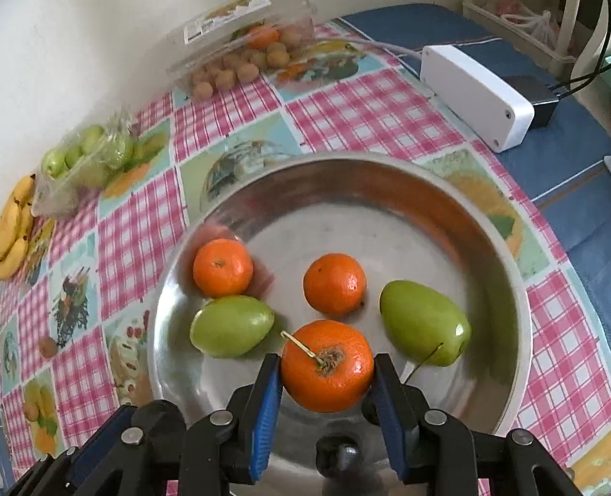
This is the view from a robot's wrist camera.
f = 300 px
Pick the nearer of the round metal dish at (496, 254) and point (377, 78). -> The round metal dish at (496, 254)
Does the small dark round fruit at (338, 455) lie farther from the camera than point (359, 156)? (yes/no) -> No
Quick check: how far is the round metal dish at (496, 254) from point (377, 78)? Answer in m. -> 0.21 metres
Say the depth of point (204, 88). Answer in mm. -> 311 millimetres
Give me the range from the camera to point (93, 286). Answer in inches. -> 10 inches
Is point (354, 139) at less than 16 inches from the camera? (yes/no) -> Yes
